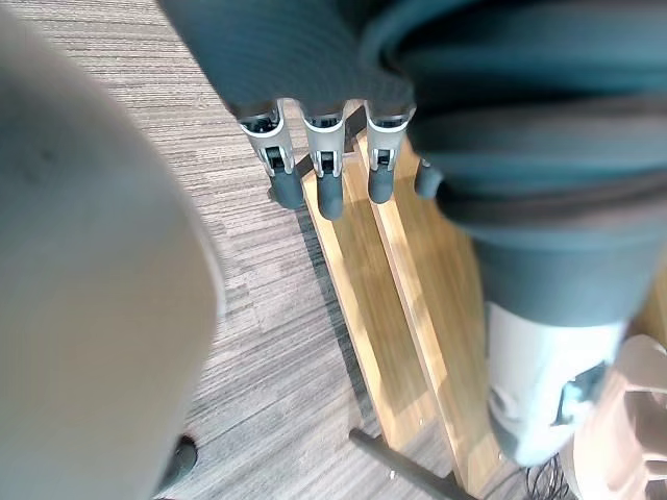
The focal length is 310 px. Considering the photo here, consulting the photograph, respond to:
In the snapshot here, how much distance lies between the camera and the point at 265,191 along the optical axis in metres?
0.583

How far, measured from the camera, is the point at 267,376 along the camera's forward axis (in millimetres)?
545

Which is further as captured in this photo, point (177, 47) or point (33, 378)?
point (177, 47)

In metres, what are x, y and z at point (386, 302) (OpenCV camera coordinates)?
(0.080, 0.081, 0.569)

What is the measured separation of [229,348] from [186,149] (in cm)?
33.5

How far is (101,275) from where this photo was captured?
0.154 m

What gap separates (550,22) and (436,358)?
0.420 m

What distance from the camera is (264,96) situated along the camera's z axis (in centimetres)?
7.4

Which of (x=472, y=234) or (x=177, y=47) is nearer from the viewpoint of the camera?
(x=472, y=234)

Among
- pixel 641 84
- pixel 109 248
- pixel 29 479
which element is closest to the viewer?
pixel 641 84

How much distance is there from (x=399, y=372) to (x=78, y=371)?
1.707 ft

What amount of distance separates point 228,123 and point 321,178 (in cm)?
49.7

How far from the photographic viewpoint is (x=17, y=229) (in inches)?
4.66

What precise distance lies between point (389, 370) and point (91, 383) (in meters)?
0.492

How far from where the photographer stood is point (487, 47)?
0.040m

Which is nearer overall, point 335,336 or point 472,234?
point 472,234

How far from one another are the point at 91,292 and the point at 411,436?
592 mm

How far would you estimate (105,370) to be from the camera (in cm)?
15.6

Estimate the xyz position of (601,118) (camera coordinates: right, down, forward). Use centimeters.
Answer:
(3.3, -1.8, 4.0)

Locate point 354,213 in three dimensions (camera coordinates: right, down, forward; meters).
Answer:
(0.022, -0.081, 0.556)

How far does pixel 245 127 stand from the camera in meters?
0.111

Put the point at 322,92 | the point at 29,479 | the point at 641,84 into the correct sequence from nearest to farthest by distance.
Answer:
1. the point at 641,84
2. the point at 322,92
3. the point at 29,479

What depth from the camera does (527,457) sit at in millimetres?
76
